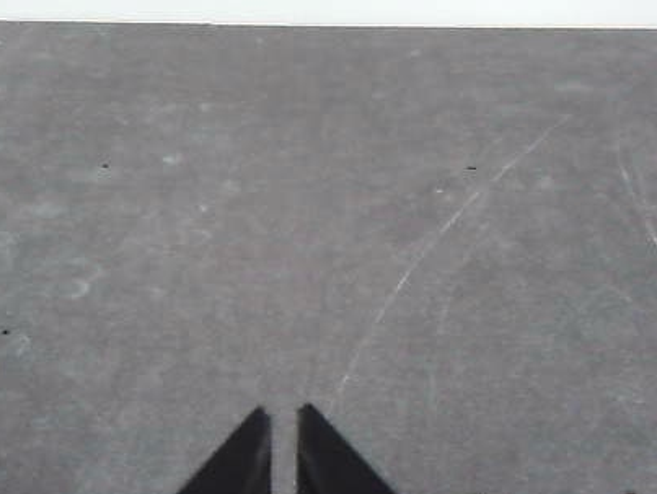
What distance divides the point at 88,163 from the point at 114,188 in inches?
1.45

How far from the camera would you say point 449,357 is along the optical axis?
12.44 inches

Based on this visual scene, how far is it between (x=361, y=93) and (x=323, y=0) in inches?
6.08

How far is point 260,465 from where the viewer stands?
0.328 feet

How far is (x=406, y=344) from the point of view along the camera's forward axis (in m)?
0.320

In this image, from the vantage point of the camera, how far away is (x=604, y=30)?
0.713 metres

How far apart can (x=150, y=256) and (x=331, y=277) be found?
0.091m

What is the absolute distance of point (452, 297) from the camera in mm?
351

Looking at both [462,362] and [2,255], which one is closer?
[462,362]

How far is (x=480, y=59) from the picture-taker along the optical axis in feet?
2.086

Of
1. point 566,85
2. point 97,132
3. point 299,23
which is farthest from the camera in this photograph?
point 299,23

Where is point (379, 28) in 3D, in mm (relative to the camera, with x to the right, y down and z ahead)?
(47, -204, 693)

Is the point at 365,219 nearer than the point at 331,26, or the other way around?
the point at 365,219

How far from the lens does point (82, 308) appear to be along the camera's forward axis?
0.325 metres

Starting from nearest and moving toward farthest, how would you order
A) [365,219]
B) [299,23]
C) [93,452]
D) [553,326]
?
[93,452], [553,326], [365,219], [299,23]

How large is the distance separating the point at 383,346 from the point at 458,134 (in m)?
0.232

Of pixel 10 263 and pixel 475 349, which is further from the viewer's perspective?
pixel 10 263

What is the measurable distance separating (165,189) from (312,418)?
32.2 cm

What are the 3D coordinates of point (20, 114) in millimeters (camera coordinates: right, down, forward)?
(-211, -91, 494)

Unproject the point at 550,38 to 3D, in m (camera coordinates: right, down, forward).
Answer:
(0.201, -0.190, 0.690)

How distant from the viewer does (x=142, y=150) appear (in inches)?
18.16

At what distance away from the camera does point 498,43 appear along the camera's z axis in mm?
675

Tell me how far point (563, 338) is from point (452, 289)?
0.055 meters
